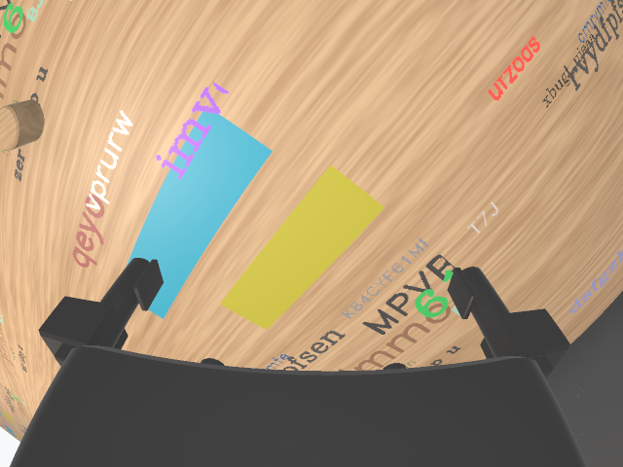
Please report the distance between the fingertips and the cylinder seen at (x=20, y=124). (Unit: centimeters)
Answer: 18.0 centimeters away.
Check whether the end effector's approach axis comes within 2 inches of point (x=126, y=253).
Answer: No.
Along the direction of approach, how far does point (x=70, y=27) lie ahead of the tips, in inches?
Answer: 2.6 inches more.
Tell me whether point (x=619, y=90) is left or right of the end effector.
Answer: Right, judging by the image.
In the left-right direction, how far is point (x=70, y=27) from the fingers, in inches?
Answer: 5.2 inches left.
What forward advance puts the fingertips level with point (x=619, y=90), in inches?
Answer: I'd say 2.5 inches.
